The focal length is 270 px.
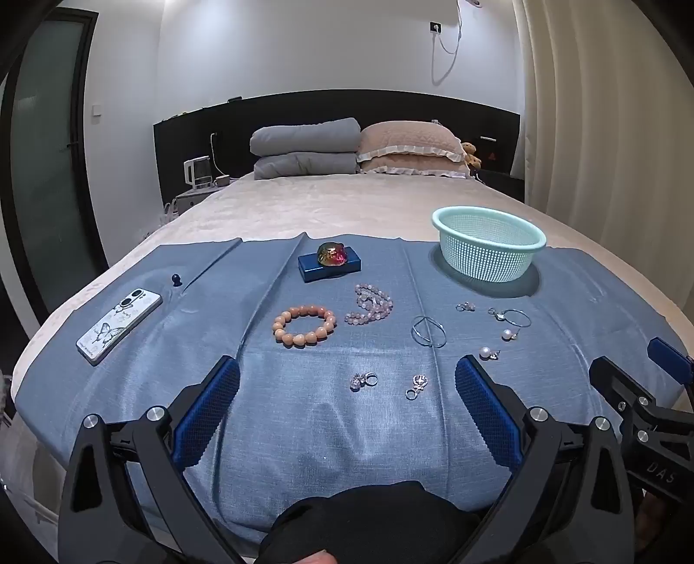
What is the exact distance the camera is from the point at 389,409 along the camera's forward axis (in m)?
0.211

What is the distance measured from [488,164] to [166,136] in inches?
98.03

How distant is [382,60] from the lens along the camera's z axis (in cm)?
137.0

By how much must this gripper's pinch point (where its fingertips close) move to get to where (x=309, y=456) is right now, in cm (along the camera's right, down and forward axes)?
(-2.8, 10.1, 4.5)

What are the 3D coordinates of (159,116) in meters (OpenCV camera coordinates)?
(-1.497, -1.333, 1.443)

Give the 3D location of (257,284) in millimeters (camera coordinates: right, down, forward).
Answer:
(-128, 3, 375)

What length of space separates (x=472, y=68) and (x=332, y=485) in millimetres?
2325

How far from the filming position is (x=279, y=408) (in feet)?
0.688

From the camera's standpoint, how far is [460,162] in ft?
4.352

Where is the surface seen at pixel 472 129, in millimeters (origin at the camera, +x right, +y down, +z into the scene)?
(917, -1111, 1546)

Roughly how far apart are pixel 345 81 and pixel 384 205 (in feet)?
4.477

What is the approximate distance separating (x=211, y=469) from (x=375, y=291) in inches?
11.10

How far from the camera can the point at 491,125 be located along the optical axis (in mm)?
1518

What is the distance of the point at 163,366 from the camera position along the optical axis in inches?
9.17

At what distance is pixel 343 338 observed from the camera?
0.284m

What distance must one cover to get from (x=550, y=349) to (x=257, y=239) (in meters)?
0.540

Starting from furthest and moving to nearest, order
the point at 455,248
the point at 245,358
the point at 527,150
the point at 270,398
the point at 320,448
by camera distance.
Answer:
the point at 527,150 > the point at 455,248 > the point at 245,358 > the point at 270,398 > the point at 320,448

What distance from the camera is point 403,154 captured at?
4.494 feet

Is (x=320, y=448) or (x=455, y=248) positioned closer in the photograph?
(x=320, y=448)

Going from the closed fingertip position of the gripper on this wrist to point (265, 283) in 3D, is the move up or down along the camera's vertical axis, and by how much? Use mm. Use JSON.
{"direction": "up", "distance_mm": 34}

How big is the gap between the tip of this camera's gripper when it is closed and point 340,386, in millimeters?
118

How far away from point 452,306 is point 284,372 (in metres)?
0.219

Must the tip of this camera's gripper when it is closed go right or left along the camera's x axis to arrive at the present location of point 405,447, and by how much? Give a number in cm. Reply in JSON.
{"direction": "right", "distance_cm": 4.8}

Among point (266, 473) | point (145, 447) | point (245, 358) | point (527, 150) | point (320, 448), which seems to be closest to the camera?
point (145, 447)

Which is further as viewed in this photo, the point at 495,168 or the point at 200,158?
the point at 495,168

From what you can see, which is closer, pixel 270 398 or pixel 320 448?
pixel 320 448

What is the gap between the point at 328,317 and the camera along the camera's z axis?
0.970 ft
